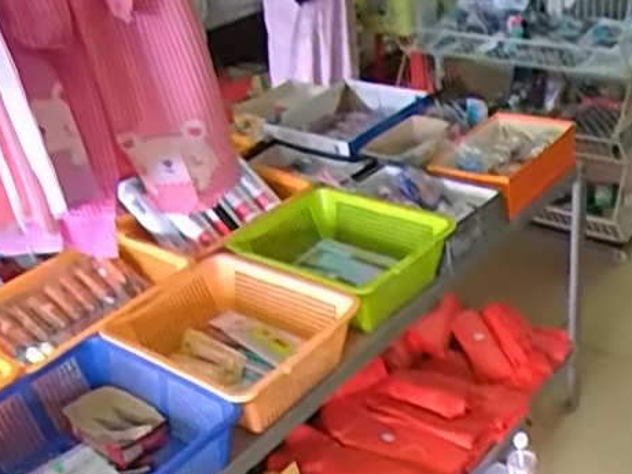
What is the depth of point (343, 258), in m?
1.503
